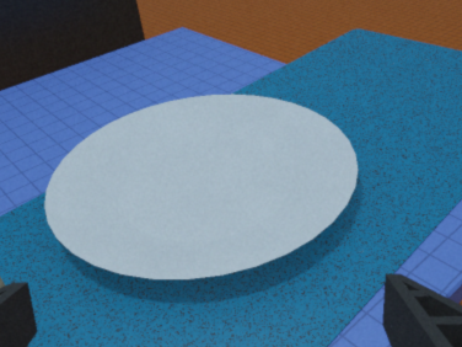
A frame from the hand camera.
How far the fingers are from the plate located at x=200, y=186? 10.4 inches
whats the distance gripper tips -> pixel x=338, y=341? 6.4 inches
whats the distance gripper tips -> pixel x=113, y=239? 8.8 inches
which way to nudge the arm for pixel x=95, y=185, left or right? left
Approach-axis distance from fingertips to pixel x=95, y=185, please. 10.3 inches
